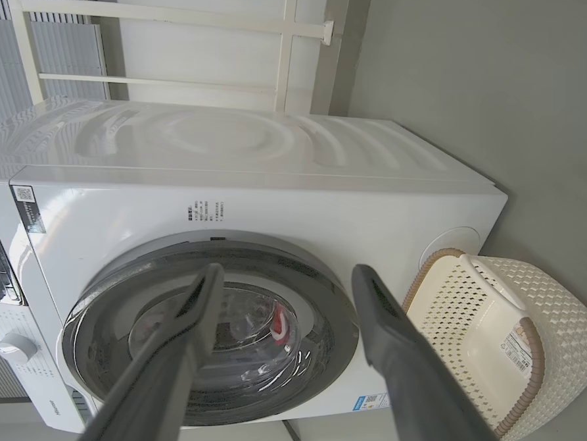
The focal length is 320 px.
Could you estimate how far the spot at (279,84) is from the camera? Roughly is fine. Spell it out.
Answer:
one hundred thirty-one centimetres
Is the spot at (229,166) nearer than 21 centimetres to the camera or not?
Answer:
no
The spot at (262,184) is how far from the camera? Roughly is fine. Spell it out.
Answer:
forty-six centimetres
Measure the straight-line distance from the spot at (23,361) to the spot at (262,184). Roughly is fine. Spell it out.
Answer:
fifty-one centimetres
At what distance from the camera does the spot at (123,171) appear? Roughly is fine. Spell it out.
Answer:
forty-four centimetres
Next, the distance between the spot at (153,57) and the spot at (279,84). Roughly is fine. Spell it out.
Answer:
forty-nine centimetres
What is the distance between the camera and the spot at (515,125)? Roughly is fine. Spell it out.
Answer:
fifty-five centimetres
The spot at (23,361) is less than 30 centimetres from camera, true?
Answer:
no
